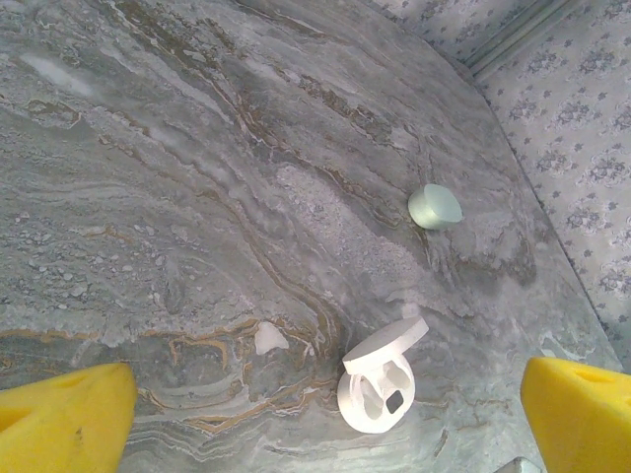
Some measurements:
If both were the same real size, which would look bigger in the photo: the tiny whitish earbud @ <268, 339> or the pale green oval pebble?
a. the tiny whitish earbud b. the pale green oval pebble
a
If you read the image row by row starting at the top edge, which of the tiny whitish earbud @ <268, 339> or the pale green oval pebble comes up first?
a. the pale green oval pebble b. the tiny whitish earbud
a
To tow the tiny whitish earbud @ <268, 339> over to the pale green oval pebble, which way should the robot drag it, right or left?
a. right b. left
a
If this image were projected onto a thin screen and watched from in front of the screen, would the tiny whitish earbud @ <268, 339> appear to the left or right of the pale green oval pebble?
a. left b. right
a
